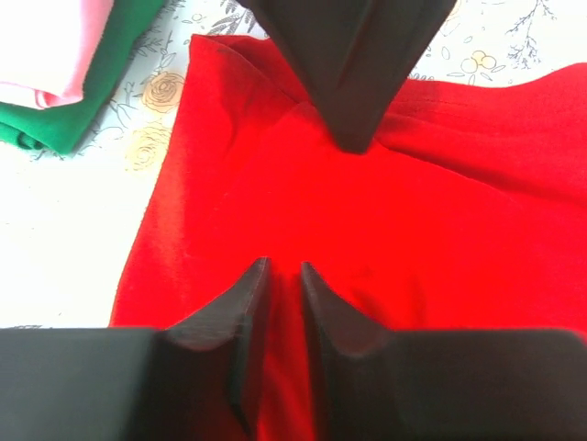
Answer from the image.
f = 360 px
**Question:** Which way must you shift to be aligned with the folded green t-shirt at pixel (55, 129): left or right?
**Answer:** I'm going with left.

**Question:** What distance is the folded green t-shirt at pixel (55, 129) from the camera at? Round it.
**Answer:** Its depth is about 18 centimeters.

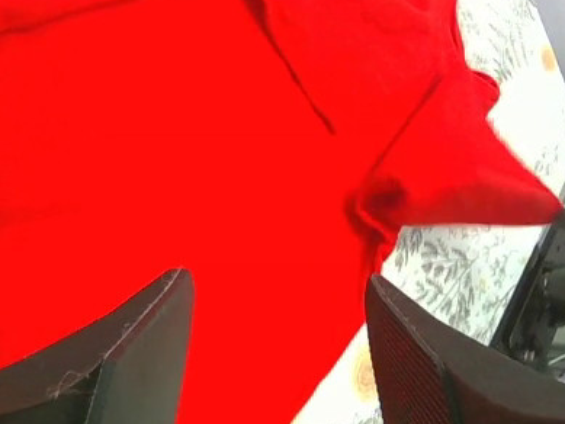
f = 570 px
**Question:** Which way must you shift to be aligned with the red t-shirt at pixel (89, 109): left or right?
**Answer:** I'm going with left.

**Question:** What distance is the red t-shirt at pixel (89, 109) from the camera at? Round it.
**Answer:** Its depth is about 28 centimeters.

